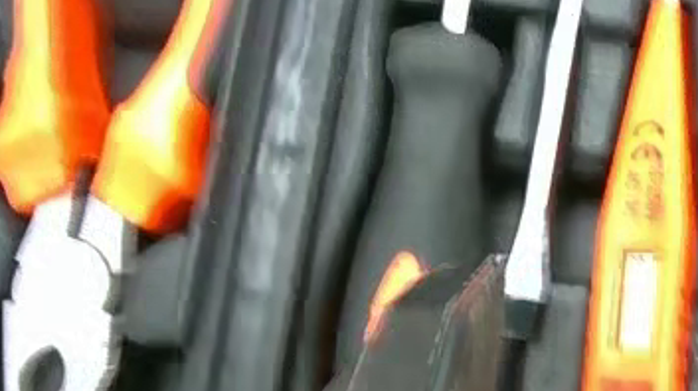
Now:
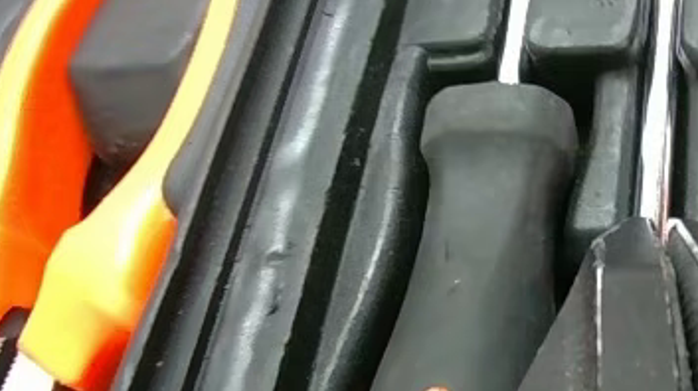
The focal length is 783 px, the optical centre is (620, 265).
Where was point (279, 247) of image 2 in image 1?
[290, 144]
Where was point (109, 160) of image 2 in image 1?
[124, 30]
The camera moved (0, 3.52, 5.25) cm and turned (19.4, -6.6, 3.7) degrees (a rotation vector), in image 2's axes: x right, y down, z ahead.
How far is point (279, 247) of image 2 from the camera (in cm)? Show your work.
In image 1: (290, 144)
Lens distortion: small
With the camera's turn undone = (290, 144) rotated by (-19.4, 6.6, -3.7) degrees = (391, 430)
Parallax in y = 430 − 247 = 183 px
Pixels from centre = 430 − 265 = 165 px
Depth = (focal length × move down − pixels from centre × move ahead) / parallax = (783 × 3.52 − 165 × 5.25) / 183 = (2756.16 − 866.25) / 183 = 1889.91 / 183 = 10.3 cm
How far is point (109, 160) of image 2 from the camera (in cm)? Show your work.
In image 1: (124, 30)
Lens distortion: small
With the camera's turn undone = (124, 30) rotated by (-19.4, 6.6, -3.7) degrees = (252, 334)
Parallax in y = 334 − 160 = 174 px
Pixels from centre = 334 − 265 = 69 px
Depth = (focal length × move down − pixels from centre × move ahead) / parallax = (783 × 3.52 − 69 × 5.25) / 174 = (2756.16 − 362.25) / 174 = 2393.91 / 174 = 13.8 cm
